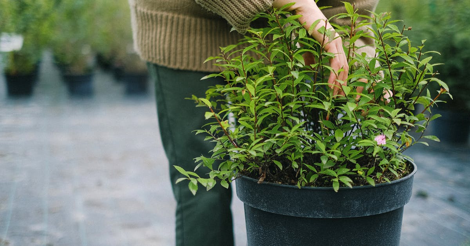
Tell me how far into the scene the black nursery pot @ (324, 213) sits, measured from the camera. 107.0 cm.
